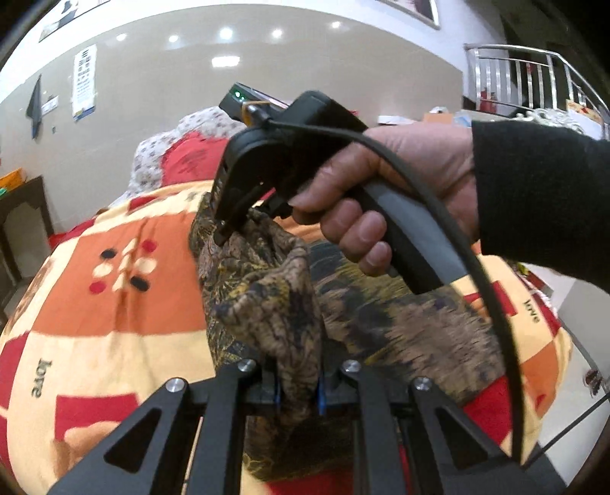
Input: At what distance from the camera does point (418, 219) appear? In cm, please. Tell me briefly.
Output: The range from the camera to point (418, 219) is 10.9 cm.
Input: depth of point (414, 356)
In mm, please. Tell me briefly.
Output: Relative to the camera, point (414, 356) sits at a depth of 189 mm.
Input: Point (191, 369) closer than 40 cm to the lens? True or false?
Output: True.
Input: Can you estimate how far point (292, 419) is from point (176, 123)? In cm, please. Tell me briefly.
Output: Measured in 3D, the distance from point (176, 123) to point (292, 419) is 143.8 cm.
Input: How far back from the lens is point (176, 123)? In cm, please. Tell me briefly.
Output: The distance from the camera to point (176, 123) is 103.2 cm.
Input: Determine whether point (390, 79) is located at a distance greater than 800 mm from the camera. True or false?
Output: True.
